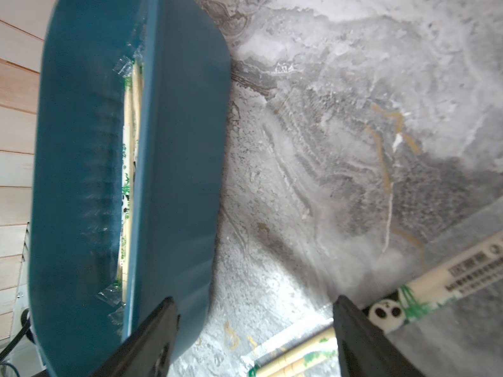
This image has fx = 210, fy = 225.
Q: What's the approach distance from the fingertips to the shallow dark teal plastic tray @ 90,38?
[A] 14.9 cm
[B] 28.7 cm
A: [A] 14.9 cm
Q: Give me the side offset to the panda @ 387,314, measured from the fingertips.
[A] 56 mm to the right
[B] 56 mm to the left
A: [A] 56 mm to the right
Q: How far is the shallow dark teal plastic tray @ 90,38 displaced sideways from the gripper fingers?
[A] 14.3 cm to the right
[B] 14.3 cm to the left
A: [B] 14.3 cm to the left
